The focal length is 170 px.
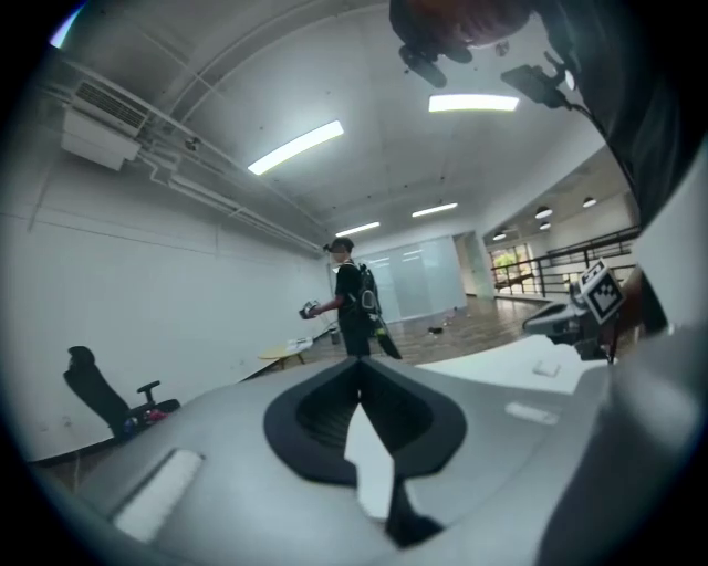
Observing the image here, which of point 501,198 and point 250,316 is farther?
point 501,198

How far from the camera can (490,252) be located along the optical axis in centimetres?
438.8

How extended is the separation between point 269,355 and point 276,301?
78.74 inches

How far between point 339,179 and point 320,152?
831mm

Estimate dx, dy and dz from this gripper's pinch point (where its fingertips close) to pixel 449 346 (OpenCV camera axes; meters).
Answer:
(1.381, 0.927, 2.040)

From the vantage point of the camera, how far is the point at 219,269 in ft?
6.651

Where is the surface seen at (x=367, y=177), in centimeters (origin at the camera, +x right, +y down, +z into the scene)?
(29.3, -213.6, 319.9)

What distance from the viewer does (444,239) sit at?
4311mm

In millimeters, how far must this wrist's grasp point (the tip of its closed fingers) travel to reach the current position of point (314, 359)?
3123

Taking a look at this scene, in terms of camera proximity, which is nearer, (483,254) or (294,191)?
(294,191)

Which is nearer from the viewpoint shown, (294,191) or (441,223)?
(294,191)

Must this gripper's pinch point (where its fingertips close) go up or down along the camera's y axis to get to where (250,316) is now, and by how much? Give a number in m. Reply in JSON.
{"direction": "down", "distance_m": 0.554}

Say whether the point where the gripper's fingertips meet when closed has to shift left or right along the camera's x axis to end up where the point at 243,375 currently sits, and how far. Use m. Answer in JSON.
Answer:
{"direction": "left", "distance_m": 1.631}

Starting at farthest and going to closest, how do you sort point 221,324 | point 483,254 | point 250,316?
1. point 483,254
2. point 250,316
3. point 221,324

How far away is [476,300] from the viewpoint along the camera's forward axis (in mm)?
4442

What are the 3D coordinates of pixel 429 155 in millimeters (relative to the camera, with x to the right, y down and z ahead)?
(1490, -2439, 2697)

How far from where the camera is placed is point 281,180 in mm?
2708

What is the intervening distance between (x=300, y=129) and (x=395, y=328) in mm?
4197

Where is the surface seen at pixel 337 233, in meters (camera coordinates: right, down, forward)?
(-0.398, -1.143, 4.122)

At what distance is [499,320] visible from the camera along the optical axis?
7.900 ft

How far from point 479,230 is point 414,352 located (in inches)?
157.32

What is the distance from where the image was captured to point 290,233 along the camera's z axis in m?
3.120

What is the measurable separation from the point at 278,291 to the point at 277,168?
7.454 feet

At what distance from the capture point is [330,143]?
2184 millimetres

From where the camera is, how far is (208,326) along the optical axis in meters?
1.708

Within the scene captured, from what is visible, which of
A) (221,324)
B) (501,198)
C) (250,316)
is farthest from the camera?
(501,198)

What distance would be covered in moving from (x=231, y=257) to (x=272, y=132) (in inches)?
74.32
